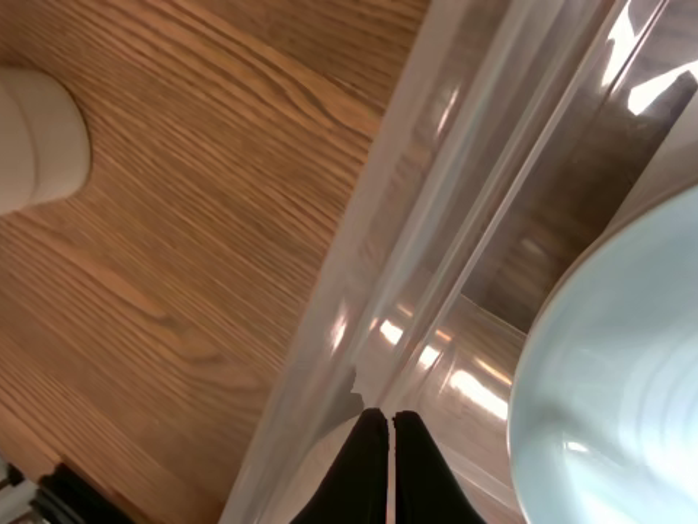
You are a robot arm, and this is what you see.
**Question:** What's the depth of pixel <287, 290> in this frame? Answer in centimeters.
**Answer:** Its depth is about 23.7 centimeters.

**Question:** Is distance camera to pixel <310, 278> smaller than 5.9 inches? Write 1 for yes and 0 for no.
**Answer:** 0

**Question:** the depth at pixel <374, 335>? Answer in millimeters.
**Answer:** Maybe 217 millimeters.

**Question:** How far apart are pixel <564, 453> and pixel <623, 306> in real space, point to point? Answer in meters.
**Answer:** It comes to 0.063 meters.

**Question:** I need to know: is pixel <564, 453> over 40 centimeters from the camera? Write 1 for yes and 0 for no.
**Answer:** 0

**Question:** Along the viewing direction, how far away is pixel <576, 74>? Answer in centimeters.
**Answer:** Depth: 14.8 centimeters.

